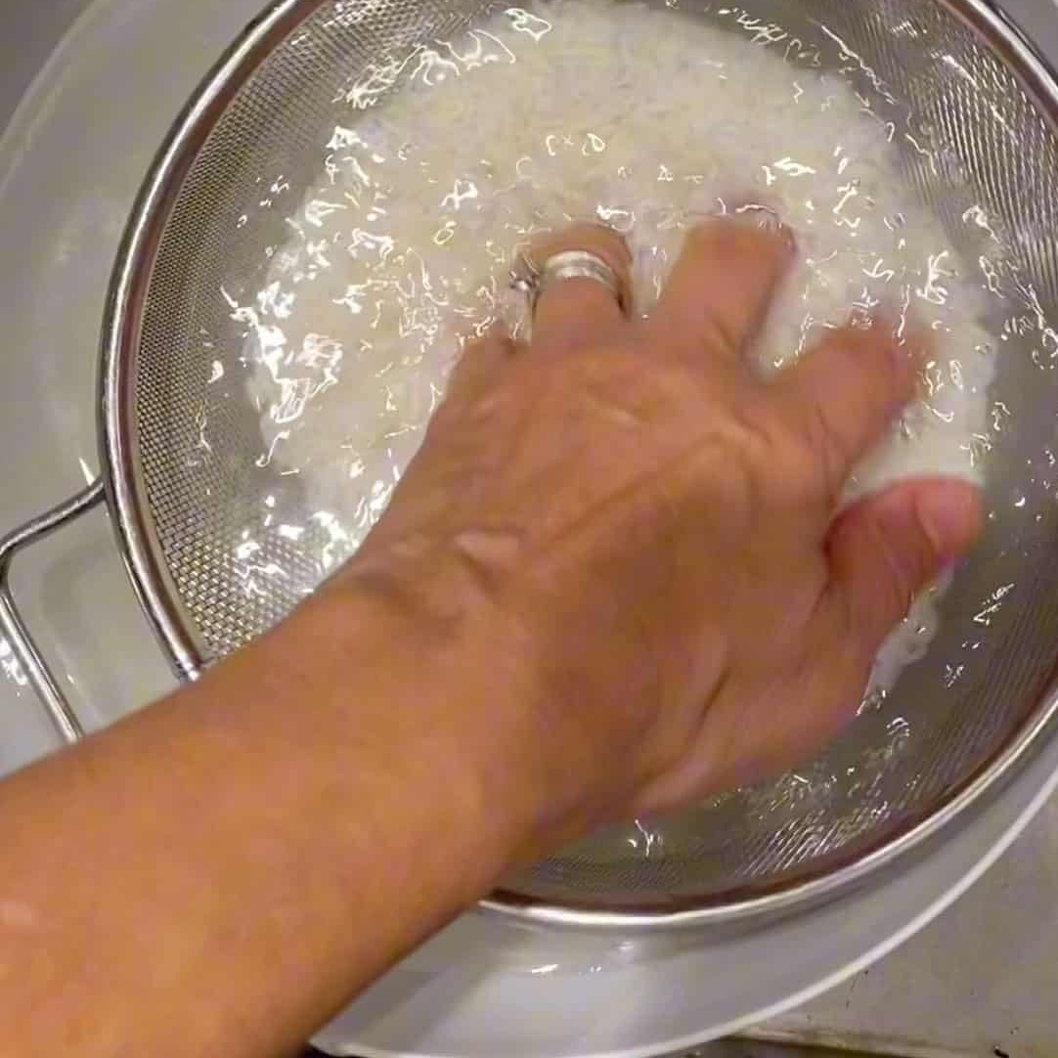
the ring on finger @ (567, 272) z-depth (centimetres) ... 37.2
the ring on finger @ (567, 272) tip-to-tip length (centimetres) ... 2.2
